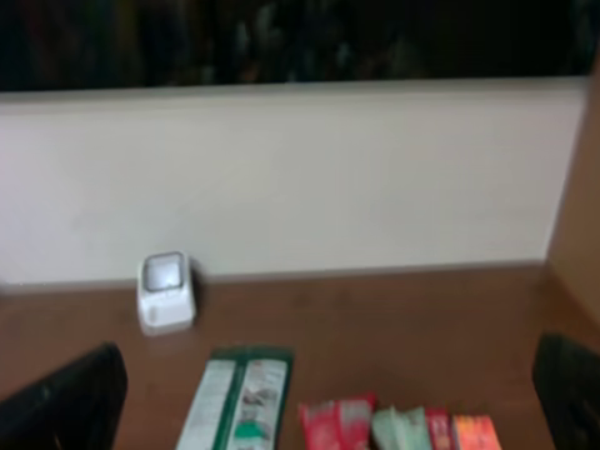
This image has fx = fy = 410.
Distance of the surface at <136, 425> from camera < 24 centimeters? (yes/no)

No.

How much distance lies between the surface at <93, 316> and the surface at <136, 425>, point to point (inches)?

11.0 inches

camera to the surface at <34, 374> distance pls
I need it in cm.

Looks like 66.9 centimeters.

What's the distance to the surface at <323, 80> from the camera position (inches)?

It's roughly 26.6 inches from the lens.

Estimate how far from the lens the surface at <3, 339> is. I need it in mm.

Close to 743 millimeters.

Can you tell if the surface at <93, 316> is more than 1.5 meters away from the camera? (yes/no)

No.

